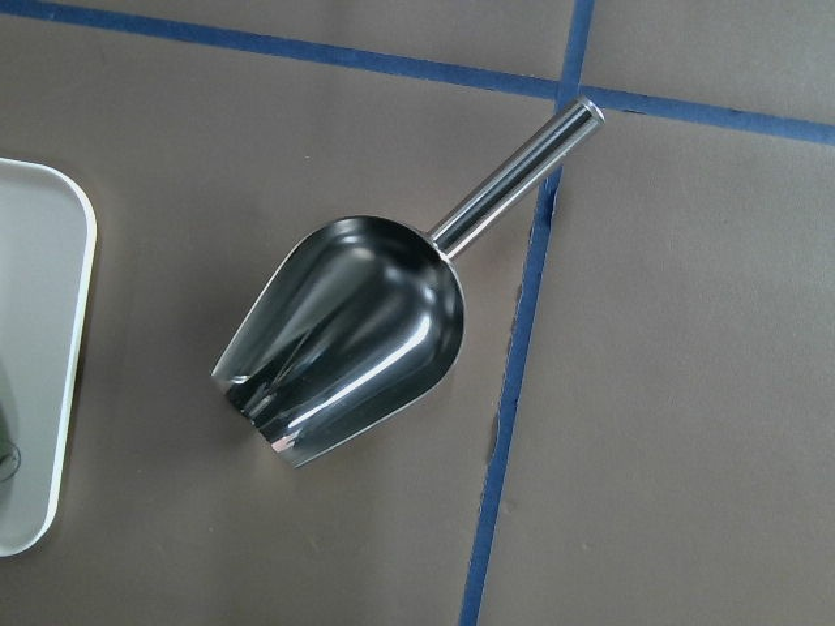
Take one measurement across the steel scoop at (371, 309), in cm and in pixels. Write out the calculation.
True size ≈ 23.5 cm
Edges: (252, 422), (591, 103)
Apparent size = √((591 − 252)² + (422 − 103)²) = 465 px
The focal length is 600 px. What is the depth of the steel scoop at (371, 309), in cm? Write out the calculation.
Depth = focal length × true size ÷ apparent size = 600 × 23.5 ÷ 465 = 30.3 cm
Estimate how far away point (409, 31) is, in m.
0.324
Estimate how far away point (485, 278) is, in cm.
33.0
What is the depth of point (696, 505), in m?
0.332
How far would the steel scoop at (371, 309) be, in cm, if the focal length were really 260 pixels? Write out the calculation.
Depth = focal length × true size ÷ apparent size = 260 × 23.5 ÷ 465 = 13.1 cm
